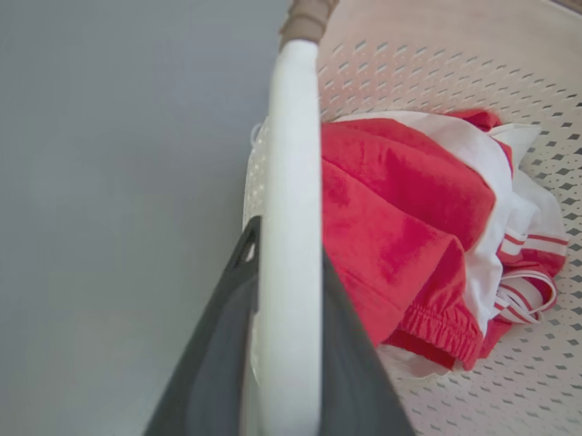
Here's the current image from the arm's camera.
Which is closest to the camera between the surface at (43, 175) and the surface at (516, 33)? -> surface at (516, 33)
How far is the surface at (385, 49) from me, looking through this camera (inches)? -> 5.6
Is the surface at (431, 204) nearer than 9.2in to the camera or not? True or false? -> True.
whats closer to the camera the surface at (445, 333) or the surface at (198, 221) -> surface at (445, 333)
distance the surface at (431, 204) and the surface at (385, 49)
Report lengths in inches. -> 3.2
